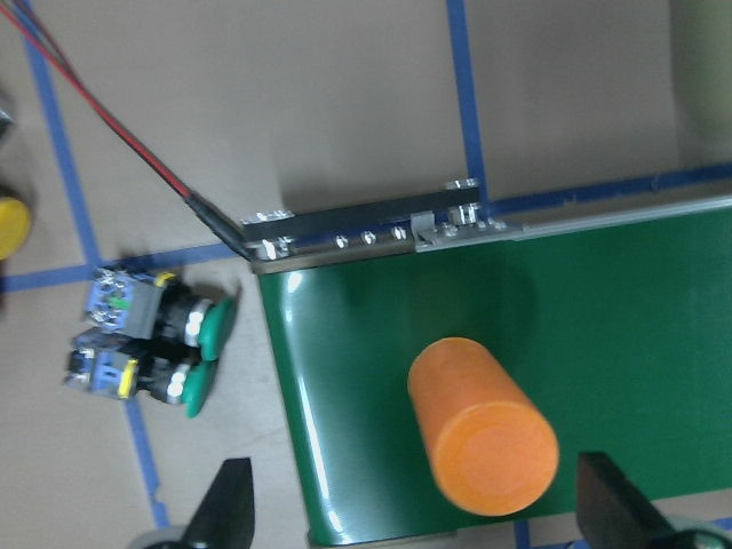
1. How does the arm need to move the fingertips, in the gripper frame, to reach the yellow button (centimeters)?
left by 21.6 centimetres; up by 7.9 centimetres; forward by 15.1 centimetres
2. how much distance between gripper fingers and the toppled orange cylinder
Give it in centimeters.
5.3 centimetres
